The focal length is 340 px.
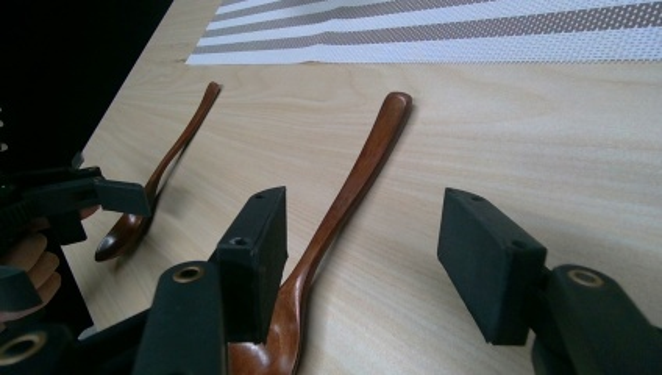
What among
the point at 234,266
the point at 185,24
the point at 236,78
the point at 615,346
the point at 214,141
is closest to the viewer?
the point at 615,346

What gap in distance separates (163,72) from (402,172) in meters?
0.39

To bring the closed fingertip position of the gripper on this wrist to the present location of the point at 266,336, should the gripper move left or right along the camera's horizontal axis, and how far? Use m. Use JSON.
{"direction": "left", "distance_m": 0.024}

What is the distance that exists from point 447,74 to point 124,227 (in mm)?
276

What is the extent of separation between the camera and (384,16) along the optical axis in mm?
218

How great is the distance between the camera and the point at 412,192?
0.514ft

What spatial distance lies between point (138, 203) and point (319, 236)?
6.37 inches

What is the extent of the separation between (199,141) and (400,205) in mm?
213

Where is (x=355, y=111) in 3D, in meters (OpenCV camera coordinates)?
(0.015, -0.044, 0.200)

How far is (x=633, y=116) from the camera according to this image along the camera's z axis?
118 millimetres

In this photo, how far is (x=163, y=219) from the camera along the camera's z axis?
0.933ft

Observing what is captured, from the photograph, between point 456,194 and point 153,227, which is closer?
point 456,194

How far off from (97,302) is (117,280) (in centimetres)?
3.1

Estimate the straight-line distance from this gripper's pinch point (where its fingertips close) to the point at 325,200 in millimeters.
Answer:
75

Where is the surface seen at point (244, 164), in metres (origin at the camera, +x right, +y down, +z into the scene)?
(-0.062, -0.016, 0.246)

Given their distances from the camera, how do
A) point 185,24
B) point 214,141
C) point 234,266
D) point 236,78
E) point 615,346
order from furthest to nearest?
point 185,24
point 236,78
point 214,141
point 234,266
point 615,346

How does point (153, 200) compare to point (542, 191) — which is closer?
point (542, 191)

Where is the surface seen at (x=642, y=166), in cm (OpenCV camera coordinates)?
(10.2, -0.7, 11.0)

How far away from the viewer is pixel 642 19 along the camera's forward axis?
0.419 ft

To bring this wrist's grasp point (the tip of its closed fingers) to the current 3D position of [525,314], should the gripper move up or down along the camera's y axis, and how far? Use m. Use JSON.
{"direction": "down", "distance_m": 0.020}

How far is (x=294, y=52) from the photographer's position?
0.873 ft

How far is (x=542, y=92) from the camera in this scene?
139mm

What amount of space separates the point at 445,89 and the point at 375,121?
0.04 meters

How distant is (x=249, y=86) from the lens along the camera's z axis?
0.29 meters

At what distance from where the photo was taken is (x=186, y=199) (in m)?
0.28

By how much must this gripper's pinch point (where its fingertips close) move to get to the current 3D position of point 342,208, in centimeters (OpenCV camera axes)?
(-0.3, 0.4, 5.5)
